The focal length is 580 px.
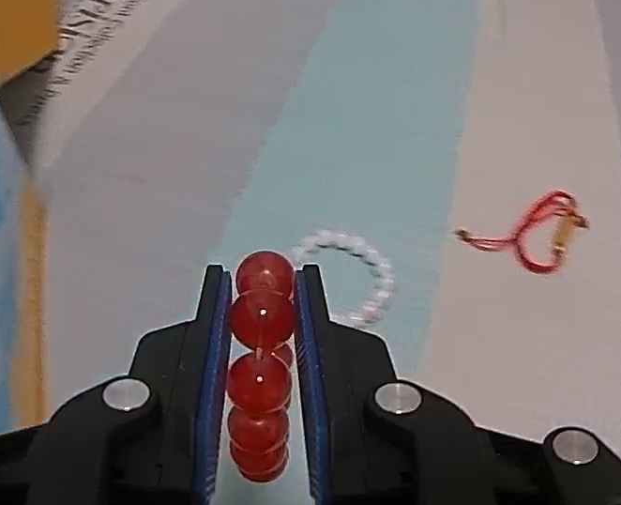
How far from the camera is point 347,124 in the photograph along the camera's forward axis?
45.3 cm

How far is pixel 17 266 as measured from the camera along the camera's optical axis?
0.317 meters

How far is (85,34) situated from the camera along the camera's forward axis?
1.637 feet

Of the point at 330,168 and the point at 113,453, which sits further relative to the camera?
the point at 330,168

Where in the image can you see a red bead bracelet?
(260, 377)

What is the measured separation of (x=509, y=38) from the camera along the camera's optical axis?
52.8 centimetres

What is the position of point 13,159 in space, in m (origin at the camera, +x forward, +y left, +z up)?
(0.328, 0.187, 0.053)

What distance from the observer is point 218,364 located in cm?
9.1

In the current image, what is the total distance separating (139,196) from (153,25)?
208 mm

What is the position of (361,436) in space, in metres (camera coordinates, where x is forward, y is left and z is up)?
(0.078, -0.007, -0.026)

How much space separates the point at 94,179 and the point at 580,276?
0.364 meters

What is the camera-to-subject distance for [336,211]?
0.407m

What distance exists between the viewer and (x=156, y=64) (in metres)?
0.479

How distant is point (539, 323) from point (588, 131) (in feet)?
0.665

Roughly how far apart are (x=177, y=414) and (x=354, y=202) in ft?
1.124

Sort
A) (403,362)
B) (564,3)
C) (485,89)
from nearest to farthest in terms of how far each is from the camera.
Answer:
(403,362)
(485,89)
(564,3)

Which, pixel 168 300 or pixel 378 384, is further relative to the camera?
pixel 168 300

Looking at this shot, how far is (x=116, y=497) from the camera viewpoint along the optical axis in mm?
66
